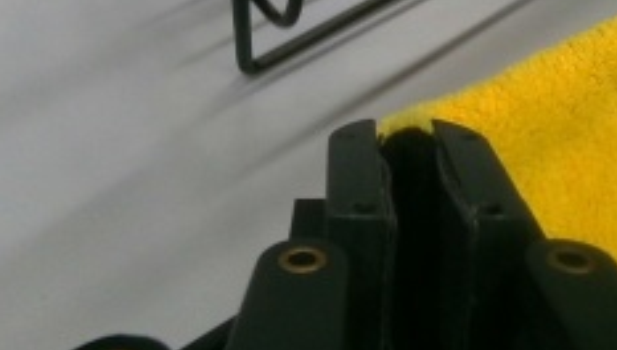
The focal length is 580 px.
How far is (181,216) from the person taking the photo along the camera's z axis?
14.8 centimetres

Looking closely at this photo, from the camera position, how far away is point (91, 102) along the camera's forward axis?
15.9cm

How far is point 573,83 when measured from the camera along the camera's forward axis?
0.395ft

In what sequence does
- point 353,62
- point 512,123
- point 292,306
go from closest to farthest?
point 292,306 → point 512,123 → point 353,62

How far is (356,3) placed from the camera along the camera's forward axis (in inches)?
7.15

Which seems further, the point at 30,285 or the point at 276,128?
the point at 276,128

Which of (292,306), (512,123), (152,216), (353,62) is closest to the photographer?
(292,306)

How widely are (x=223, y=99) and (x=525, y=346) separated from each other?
0.113 metres

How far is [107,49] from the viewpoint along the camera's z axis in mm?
167

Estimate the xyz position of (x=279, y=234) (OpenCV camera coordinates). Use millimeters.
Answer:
(-7, 15, 148)

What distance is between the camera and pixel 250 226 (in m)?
0.148

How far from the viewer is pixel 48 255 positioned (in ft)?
0.463

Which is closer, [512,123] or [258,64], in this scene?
[512,123]

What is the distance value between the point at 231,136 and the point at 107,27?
0.051 m

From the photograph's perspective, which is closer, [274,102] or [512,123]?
[512,123]

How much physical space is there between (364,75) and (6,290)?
4.23 inches

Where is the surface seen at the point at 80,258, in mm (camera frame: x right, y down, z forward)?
(-54, 20, 141)

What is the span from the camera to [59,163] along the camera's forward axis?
0.151 m

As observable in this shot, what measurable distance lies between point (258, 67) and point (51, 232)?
6.9 centimetres

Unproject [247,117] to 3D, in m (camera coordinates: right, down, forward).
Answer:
(-0.017, -0.016, 0.161)

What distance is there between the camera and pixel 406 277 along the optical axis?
0.307 ft
